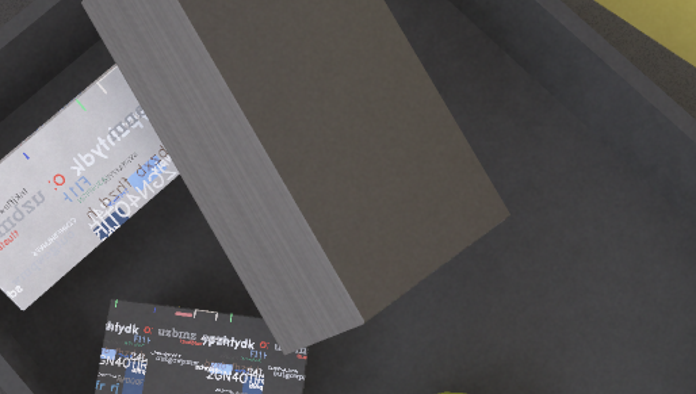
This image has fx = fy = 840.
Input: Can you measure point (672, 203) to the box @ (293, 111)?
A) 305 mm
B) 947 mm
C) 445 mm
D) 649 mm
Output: A)
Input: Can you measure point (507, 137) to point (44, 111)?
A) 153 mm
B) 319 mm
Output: B)
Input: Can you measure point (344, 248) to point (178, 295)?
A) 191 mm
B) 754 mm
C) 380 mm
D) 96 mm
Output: A)
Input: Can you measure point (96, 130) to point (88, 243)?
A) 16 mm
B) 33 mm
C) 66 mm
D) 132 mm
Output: C)
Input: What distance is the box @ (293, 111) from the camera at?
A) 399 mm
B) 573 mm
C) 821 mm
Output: A)
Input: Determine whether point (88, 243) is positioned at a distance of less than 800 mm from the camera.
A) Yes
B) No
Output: A)
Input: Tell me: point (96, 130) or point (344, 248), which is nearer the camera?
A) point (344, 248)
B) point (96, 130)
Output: A)
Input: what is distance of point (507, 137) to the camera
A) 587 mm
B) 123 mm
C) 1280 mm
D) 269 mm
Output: A)
